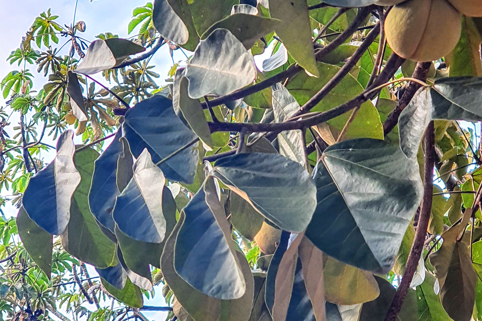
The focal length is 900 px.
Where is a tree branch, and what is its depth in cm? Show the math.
Location: (311, 118)
Edge pixels: (204, 159), (401, 59)
Apparent size = √((401 - 204)² + (159 - 59)²) = 221 px
Physical size ≈ 25.8 cm
Depth = focal length · physical size / apparent size = 900 · 25.8 / 221 = 105.1 cm
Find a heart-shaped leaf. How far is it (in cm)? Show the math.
Location: (364, 203)
Edge pixels: (355, 266), (372, 140)
Apparent size = √((372 - 355)² + (266 - 140)²) = 127 px
Physical size ≈ 13.8 cm
Depth = focal length · physical size / apparent size = 900 · 13.8 / 127 = 97.8 cm
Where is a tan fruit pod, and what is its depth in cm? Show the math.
Location: (422, 27)
Edge pixels: (385, 35), (460, 19)
Apparent size = √((460 - 385)² + (35 - 19)²) = 77 px
Physical size ≈ 8.9 cm
Depth = focal length · physical size / apparent size = 900 · 8.9 / 77 = 104.0 cm
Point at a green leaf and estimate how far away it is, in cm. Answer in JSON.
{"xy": [208, 307], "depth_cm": 110.1}
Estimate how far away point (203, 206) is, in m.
0.98
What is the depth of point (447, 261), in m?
1.42
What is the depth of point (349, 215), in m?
0.98
